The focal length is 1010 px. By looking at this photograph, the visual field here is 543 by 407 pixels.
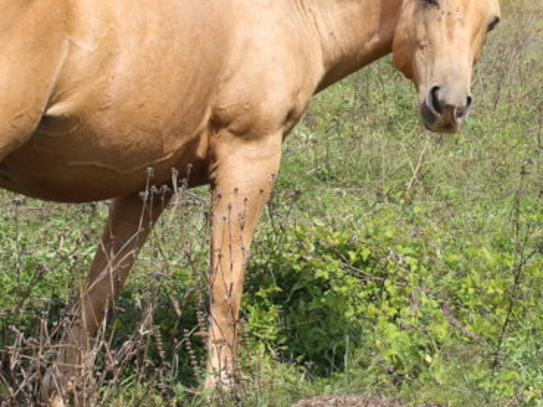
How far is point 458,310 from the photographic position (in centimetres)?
461

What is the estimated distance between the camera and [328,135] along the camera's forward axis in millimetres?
7540

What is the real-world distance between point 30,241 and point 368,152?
247cm

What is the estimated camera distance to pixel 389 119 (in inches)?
310

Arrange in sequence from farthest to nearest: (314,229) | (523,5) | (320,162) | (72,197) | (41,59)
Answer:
(523,5)
(320,162)
(314,229)
(72,197)
(41,59)

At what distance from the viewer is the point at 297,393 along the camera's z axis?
419 centimetres

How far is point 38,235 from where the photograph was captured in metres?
5.64

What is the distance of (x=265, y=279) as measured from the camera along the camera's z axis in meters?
4.89

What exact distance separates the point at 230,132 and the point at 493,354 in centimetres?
144

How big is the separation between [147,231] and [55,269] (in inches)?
42.7

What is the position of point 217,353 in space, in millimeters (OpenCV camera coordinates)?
(-206, 587, 4072)

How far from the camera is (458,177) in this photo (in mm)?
6591

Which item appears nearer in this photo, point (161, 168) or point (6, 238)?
point (161, 168)

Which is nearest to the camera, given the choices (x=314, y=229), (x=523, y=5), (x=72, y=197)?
(x=72, y=197)

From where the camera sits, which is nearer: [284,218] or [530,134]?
[284,218]

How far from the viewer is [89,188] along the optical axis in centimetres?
387

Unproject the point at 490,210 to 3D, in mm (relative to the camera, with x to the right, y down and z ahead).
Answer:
(1304, 45, 5891)

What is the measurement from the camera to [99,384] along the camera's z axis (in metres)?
2.75

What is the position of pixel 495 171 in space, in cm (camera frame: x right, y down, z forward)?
(150, -22, 663)

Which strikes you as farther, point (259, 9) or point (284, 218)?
point (284, 218)

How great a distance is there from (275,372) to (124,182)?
104 cm

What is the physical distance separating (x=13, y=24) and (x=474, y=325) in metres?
2.38

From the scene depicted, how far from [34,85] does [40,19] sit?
212 mm
